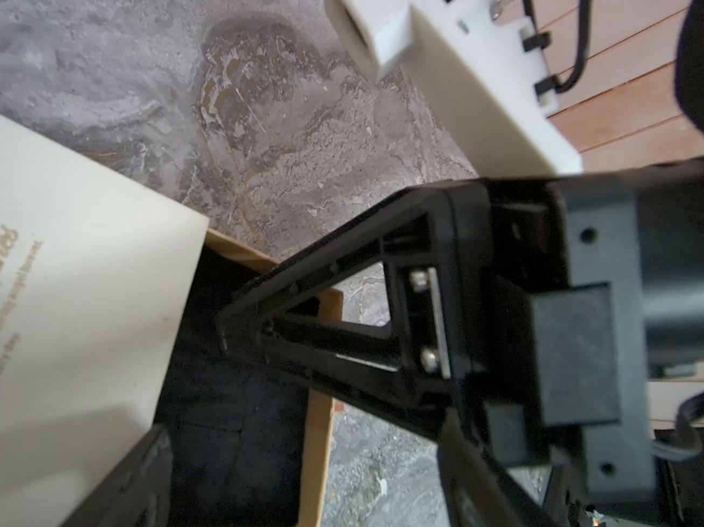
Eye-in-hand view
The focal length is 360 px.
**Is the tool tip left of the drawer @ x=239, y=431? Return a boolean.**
False

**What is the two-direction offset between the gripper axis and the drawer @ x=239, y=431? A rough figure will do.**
Left 24 mm, down 32 mm

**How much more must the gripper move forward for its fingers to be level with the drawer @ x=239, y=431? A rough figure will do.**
24 mm

